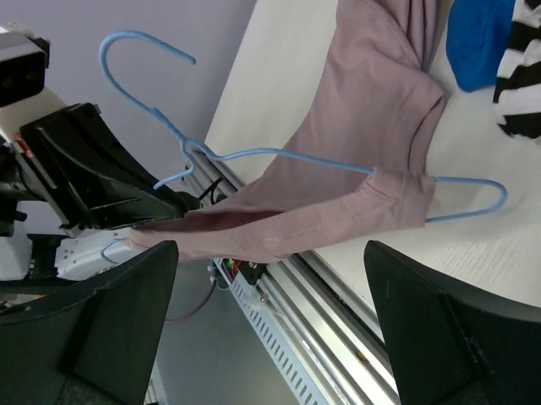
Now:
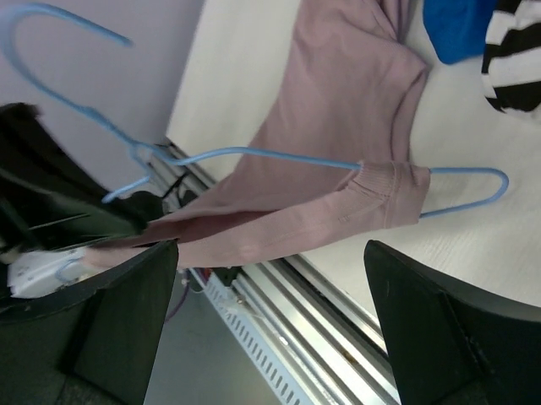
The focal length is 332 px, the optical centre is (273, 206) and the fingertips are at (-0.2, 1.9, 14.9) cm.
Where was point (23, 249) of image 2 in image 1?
[82, 226]
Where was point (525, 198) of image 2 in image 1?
[526, 213]
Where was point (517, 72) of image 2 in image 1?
[524, 104]
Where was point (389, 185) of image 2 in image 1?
[398, 189]
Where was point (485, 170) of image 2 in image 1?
[485, 181]
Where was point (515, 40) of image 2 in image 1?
[523, 75]
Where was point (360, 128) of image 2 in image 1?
[381, 145]
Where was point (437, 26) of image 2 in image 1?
[458, 58]
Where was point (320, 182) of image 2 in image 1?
[341, 189]
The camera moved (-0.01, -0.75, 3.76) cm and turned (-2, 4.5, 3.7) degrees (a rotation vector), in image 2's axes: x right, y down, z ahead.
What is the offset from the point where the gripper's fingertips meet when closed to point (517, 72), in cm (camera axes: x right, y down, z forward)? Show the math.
Same point in image 1: (524, 104)
Lens distortion: small
Without the rotation = (524, 104) rotated by (2, -4.5, -3.7) degrees = (481, 82)
Shift in x = 481 - 517 = -36 px
Pixels from centre = 481 - 273 = 208 px
Depth = (focal length · move right - pixels from centre · move ahead) / shift = (332 · (-0.01) - 208 · 3.76) / (-36) = (-3.32 - 782.08) / (-36) = -785.4 / (-36) = 21.8 cm
Right of the camera ≈ 16.2 cm
Down from the camera ≈ -8.9 cm
From the fingertips = (right, down, depth) - fingertips = (16.2, -8.9, 21.8) - (-0.2, 1.9, 14.9) = (16.4, -10.8, 6.9) cm
Would the fingertips close on that exact spot? no
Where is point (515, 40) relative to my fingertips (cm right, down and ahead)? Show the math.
Same point in image 1: (523, 75)
Lens distortion: small
Without the rotation = (523, 75) rotated by (2, -4.5, -3.7) degrees = (479, 54)
Shift in x = 479 - 515 = -36 px
Pixels from centre = 479 - 273 = 206 px
Depth = (focal length · move right - pixels from centre · move ahead) / shift = (332 · (-0.01) - 206 · 3.76) / (-36) = (-3.32 - 774.56) / (-36) = -777.88 / (-36) = 21.6 cm
Right of the camera ≈ 15.9 cm
Down from the camera ≈ -11.0 cm
From the fingertips = (right, down, depth) - fingertips = (15.9, -11.0, 21.6) - (-0.2, 1.9, 14.9) = (16.1, -12.9, 6.7) cm
Would the fingertips close on that exact spot? no
